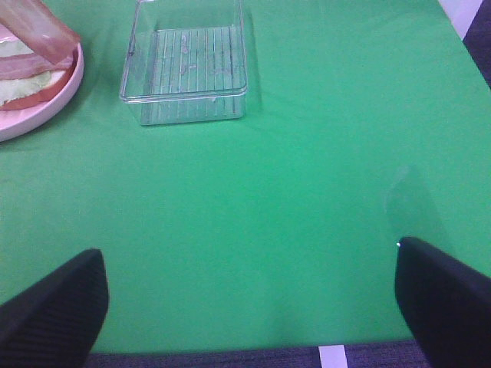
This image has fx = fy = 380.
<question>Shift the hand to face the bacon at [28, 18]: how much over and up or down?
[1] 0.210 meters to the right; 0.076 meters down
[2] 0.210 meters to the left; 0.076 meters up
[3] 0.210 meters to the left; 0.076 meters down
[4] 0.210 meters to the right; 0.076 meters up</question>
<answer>[2] 0.210 meters to the left; 0.076 meters up</answer>
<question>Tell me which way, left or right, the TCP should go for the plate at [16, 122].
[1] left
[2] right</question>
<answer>[1] left</answer>
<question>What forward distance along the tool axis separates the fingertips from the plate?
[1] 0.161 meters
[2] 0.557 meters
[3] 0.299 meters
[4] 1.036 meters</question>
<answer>[3] 0.299 meters</answer>
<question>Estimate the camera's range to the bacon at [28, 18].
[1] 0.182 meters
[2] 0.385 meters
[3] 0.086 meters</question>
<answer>[2] 0.385 meters</answer>
